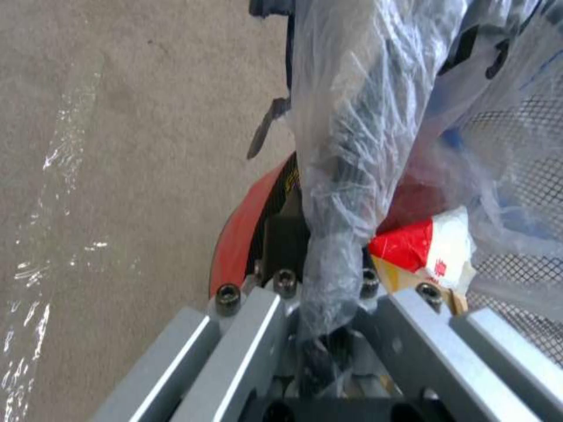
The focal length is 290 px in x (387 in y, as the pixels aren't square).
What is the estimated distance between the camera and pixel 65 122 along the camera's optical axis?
16.93 inches

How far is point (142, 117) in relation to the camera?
49.7 cm

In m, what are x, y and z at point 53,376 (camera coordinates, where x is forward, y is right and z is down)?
(0.336, -0.273, 0.150)

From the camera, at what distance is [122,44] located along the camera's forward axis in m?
0.52

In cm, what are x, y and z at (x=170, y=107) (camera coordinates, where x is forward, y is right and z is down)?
(53.2, -20.8, -14.3)

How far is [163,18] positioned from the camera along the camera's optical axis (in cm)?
59.4

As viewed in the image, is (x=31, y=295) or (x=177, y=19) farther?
(x=177, y=19)

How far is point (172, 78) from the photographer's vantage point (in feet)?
1.82

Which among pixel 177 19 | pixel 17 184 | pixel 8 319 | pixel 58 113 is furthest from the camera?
pixel 177 19

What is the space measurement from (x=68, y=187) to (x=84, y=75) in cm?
15.9

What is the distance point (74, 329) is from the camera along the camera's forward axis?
0.36m

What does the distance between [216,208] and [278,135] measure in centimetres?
22.0

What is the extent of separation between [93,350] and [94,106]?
286 millimetres

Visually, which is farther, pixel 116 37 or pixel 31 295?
pixel 116 37

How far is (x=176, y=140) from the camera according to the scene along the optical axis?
1.693 feet

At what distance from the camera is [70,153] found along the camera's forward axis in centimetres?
42.0

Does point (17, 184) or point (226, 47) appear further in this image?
point (226, 47)

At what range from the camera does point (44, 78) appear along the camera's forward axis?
43.5 cm

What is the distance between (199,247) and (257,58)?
407mm

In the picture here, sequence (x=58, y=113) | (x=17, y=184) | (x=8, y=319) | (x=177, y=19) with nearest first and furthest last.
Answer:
(x=8, y=319) < (x=17, y=184) < (x=58, y=113) < (x=177, y=19)

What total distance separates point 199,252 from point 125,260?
0.354 feet

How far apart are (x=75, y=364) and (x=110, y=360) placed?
38 mm

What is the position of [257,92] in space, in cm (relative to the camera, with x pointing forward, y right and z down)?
(66.5, -5.6, -20.4)
